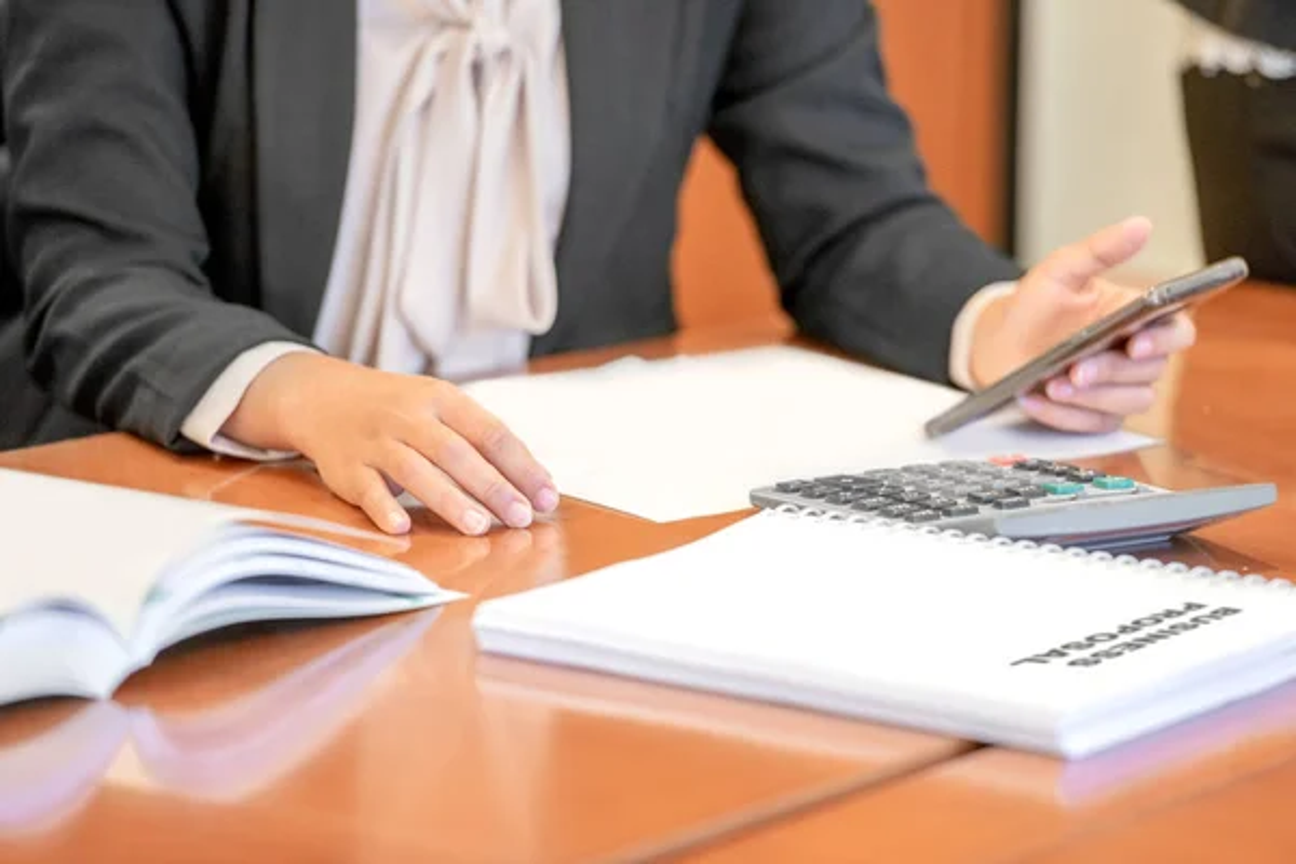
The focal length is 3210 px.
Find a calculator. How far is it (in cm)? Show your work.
Position in the image: (1020, 500)
Opposite edges: (752, 491), (1275, 500)
Size in pixels = √((1275 − 752)² + (500 − 491)²) = 523 px
Actual size ≈ 17.9 cm
Distance = focal length × actual size ÷ size in pixels = 3210 × 17.9 ÷ 523 = 109.9 cm
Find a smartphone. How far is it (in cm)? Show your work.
Position in the image: (1094, 340)
Opposite edges: (925, 430), (1245, 262)
Size in pixels = √((1245 − 925)² + (430 − 262)²) = 361 px
Actual size ≈ 14.0 cm
Distance = focal length × actual size ÷ size in pixels = 3210 × 14.0 ÷ 361 = 124.5 cm
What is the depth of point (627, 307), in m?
1.602
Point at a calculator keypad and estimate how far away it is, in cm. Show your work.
Position in the image: (957, 487)
Opposite edges: (776, 491), (1143, 487)
Size in pixels = √((1143 − 776)² + (491 − 487)²) = 367 px
Actual size ≈ 12.8 cm
Distance = focal length × actual size ÷ size in pixels = 3210 × 12.8 ÷ 367 = 112.0 cm
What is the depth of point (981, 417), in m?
1.297
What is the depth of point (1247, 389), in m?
1.390
